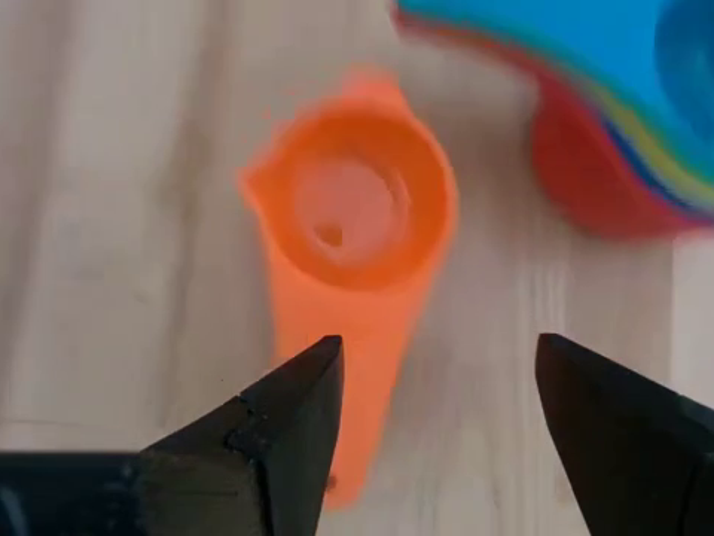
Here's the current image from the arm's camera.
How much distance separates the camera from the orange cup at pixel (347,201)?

~16.6 cm

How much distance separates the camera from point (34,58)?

~16.8 cm

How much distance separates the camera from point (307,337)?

~14.4 cm

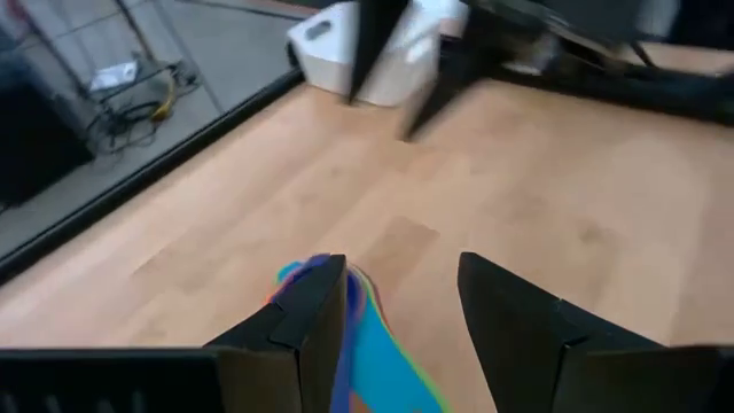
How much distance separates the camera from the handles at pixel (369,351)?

~21.9 cm

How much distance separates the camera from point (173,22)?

~353.1 cm

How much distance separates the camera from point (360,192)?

~41.0 cm

